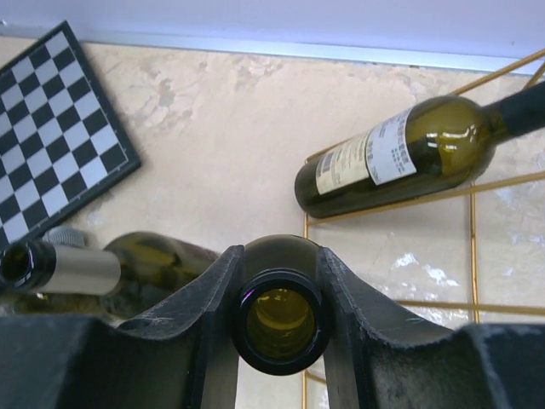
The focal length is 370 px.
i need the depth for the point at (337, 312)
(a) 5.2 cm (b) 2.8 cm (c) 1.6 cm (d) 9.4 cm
(d)

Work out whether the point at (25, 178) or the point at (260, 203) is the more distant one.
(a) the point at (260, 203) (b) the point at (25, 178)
(b)

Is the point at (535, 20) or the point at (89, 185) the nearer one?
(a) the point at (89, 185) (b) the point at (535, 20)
(b)

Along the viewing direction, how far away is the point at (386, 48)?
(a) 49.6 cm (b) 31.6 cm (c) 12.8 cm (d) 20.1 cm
(a)

